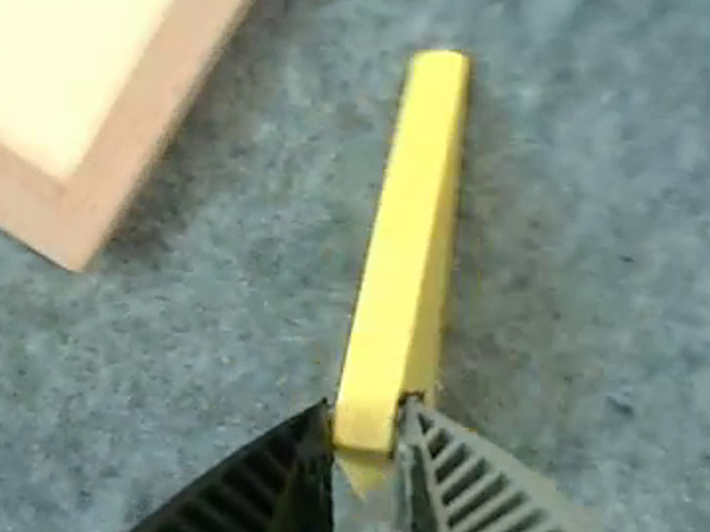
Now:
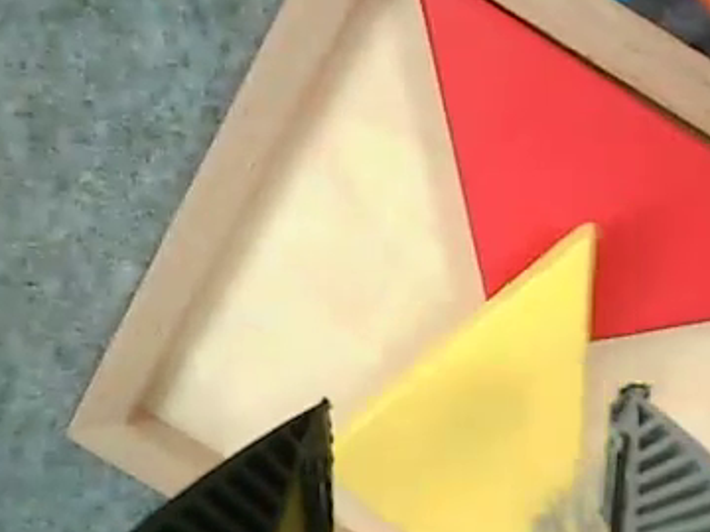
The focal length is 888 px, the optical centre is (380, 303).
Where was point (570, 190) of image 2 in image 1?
out of view
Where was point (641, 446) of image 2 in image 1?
on the gripper
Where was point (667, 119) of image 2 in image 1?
out of view
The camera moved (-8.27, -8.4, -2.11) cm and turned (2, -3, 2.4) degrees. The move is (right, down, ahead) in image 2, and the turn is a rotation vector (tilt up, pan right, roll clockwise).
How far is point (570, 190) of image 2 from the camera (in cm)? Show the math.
Match in image 1: out of view, so can't triangulate
Estimated depth ≈ 14.7 cm
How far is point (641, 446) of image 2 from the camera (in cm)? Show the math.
Match in image 1: it moves with the camera, so can't triangulate
Estimated depth ≈ 11.2 cm
